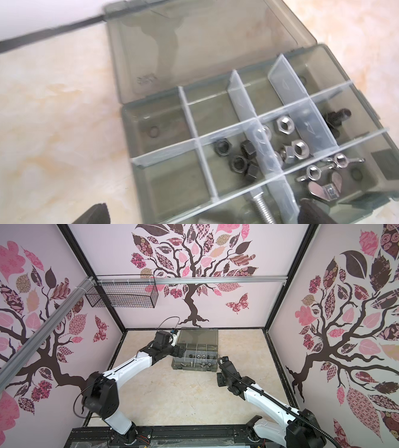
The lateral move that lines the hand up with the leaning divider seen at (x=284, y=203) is 4 inches to the right.
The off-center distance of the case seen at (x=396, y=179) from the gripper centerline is 9 inches to the right.
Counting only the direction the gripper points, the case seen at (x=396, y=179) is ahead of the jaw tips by 4 inches.
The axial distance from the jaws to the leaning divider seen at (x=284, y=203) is 3 inches.
